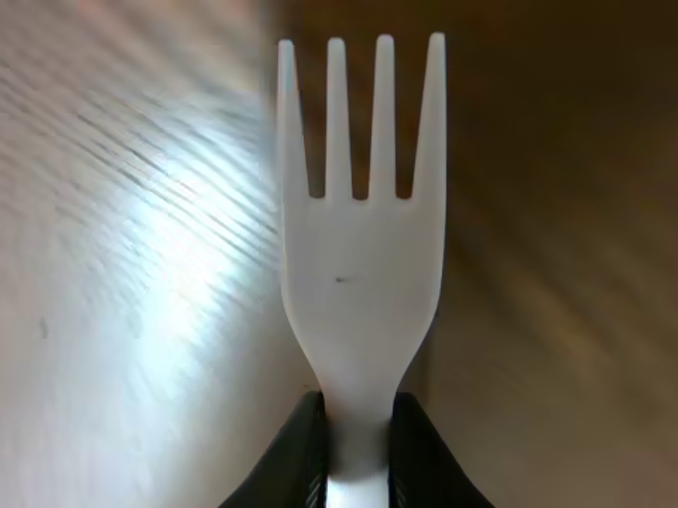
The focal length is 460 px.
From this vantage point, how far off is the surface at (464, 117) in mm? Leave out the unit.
110
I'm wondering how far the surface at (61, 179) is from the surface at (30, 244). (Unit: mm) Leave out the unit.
23
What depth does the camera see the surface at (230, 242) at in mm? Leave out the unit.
126
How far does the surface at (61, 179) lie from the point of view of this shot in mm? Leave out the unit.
117
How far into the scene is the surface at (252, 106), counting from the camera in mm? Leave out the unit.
108
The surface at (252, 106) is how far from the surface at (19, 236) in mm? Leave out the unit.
74
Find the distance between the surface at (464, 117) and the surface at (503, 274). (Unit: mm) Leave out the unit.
48
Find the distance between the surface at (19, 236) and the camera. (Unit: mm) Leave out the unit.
124
